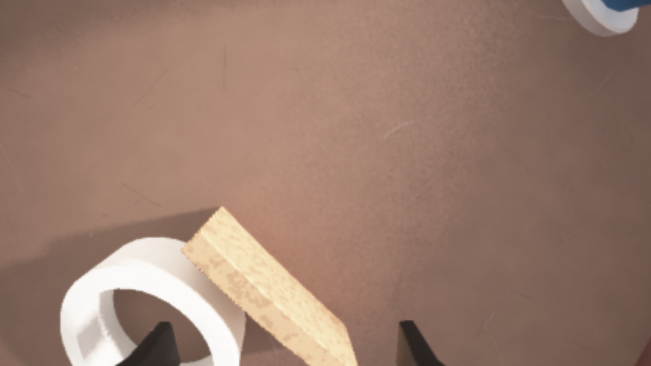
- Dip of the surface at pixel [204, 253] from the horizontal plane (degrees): 0
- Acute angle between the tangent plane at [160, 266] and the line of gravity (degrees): 1
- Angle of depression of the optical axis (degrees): 80
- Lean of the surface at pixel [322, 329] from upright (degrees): 0
